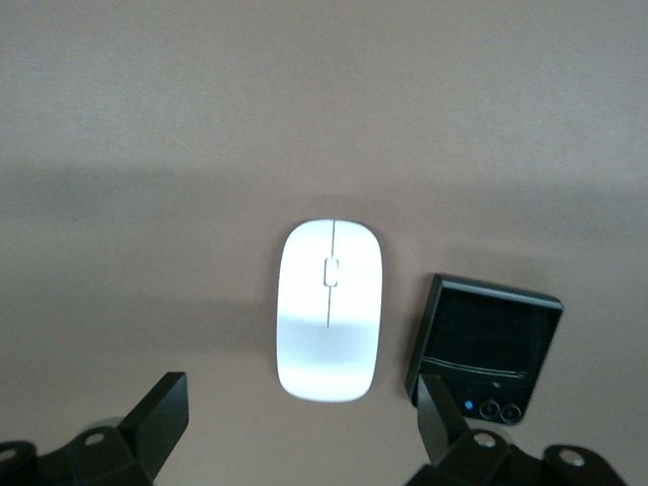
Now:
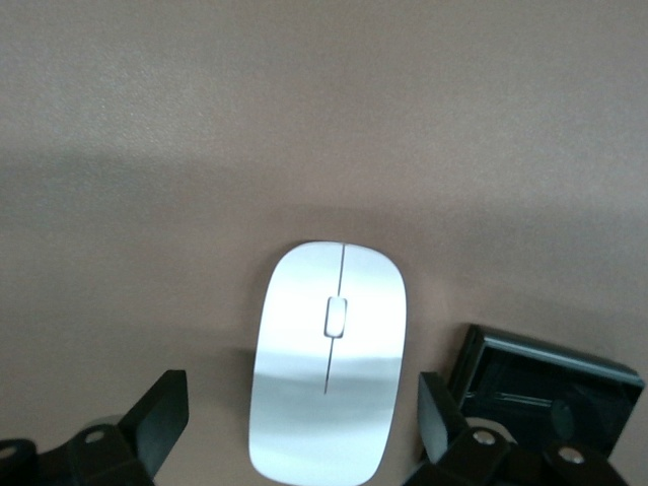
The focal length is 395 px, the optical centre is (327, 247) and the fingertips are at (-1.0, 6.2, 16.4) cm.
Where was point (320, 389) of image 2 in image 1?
[324, 326]
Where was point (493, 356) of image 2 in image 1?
[449, 294]
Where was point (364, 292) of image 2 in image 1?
[351, 255]
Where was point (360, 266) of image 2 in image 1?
[347, 235]
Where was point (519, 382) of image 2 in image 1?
[470, 311]
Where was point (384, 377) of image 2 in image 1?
[369, 314]
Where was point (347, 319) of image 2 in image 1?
[339, 273]
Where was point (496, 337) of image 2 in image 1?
[451, 280]
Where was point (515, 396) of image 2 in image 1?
[467, 322]
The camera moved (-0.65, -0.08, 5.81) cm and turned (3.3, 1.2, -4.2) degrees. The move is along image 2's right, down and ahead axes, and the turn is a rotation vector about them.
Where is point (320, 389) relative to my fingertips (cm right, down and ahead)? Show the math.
Same point in image 1: (324, 326)
Lens distortion: small
Corrected for the turn = (324, 326) rotated by (-3.3, -1.2, 4.2) degrees = (309, 349)
Disparity in y = 349 − 389 = -40 px
Pixels from centre = 349 − 247 = 102 px
Depth = (focal length × move down − pixels from centre × move ahead) ÷ disparity = (395 × (-0.08) − 102 × 5.81) ÷ (-40) = (-31.6 − 592.62) ÷ (-40) = -624.22 ÷ (-40) = 15.6 cm
Right of the camera = (x − centre x) × depth ÷ focal length = (320 − 327) × 15.6 ÷ 395 = -0.3 cm
Down from the camera = (y − centre y) × depth ÷ focal length = (389 − 247) × 15.6 ÷ 395 = 5.6 cm
From the fingertips = (right, down, depth) − fingertips = (-0.3, 5.6, 15.6) − (-1.0, 6.2, 16.4) = (0.7, -0.6, -0.8) cm
If I closed now, would that point be between the fingertips? yes
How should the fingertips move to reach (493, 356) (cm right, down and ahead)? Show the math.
Same point in image 1: (449, 294)
Lens distortion: small
Corrected for the turn = (449, 294) rotated by (-3.3, -1.2, 4.2) degrees = (436, 325)
Disparity in x = 436 − 493 = -57 px
Pixels from centre = 436 − 327 = 109 px
Depth = (focal length × move right − pixels from centre × move ahead) ÷ disparity = (395 × (-0.65) − 109 × 5.81) ÷ (-57) = (-256.75 − 633.29) ÷ (-57) = -890.04 ÷ (-57) = 15.6 cm
Right of the camera = (x − centre x) × depth ÷ focal length = (493 − 327) × 15.6 ÷ 395 = 6.6 cm
Down from the camera = (y − centre y) × depth ÷ focal length = (356 − 247) × 15.6 ÷ 395 = 4.3 cm
From the fingertips = (right, down, depth) − fingertips = (6.6, 4.3, 15.6) − (-1.0, 6.2, 16.4) = (7.6, -1.9, -0.8) cm
If I closed now, would that point be between the fingertips? no
